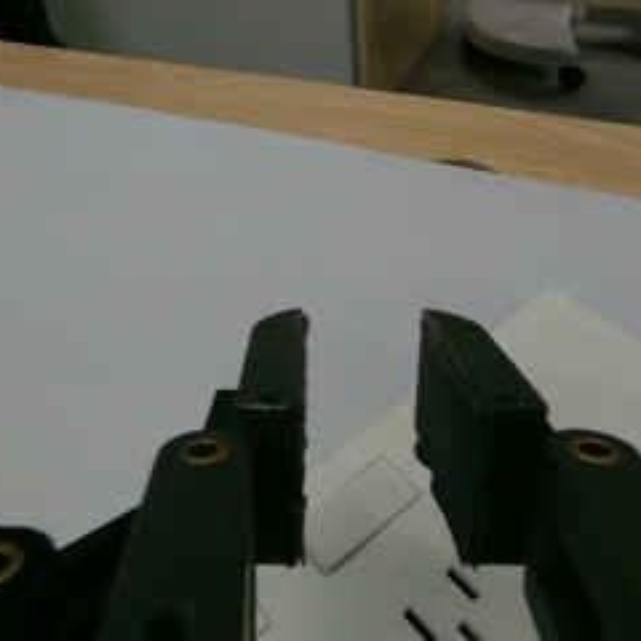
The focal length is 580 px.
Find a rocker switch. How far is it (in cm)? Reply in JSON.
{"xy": [356, 511], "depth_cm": 13.3}
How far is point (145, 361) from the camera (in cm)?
20.3
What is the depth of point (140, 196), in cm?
27.4
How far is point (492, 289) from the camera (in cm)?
21.0
